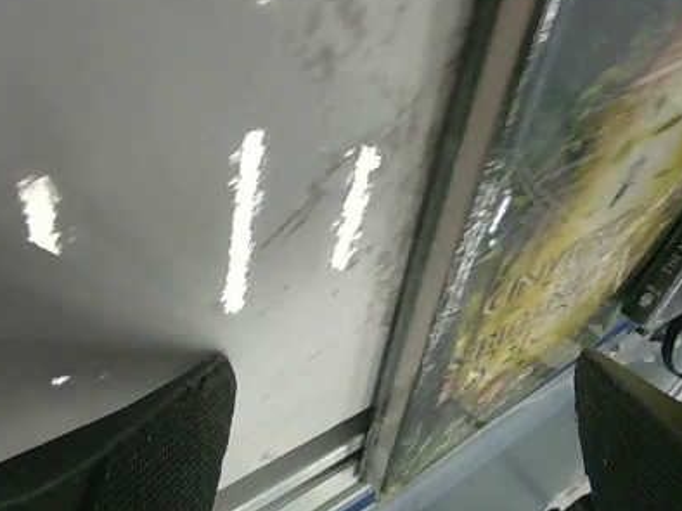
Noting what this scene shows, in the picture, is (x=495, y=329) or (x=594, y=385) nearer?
(x=594, y=385)

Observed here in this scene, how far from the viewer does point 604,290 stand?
0.259 meters

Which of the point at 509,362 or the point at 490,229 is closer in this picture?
the point at 490,229

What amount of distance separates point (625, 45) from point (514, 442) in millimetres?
317

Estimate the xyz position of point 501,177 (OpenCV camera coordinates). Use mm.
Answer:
(34, -16, 142)

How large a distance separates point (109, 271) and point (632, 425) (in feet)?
0.286

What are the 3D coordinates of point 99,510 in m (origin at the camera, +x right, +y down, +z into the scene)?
(-0.031, 0.032, 0.088)

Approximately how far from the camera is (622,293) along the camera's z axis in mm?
281

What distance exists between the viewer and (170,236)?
116mm

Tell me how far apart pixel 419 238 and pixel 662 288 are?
159 millimetres

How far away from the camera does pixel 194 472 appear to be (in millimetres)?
124

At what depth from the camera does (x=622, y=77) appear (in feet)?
0.481

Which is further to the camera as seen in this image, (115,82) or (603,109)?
(603,109)

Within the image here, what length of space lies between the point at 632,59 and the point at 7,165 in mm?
123

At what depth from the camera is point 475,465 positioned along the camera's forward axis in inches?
14.66

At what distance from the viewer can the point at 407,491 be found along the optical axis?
0.309m

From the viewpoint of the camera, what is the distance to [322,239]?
0.474 ft

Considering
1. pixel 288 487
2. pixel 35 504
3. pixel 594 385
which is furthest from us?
pixel 288 487

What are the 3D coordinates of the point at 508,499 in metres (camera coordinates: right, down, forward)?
(0.139, 0.203, 0.547)

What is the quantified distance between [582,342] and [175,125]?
237 mm

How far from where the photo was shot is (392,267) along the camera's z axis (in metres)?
0.172

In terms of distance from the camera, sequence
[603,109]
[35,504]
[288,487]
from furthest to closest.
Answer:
[288,487] > [603,109] > [35,504]

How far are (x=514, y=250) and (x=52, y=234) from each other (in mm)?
111
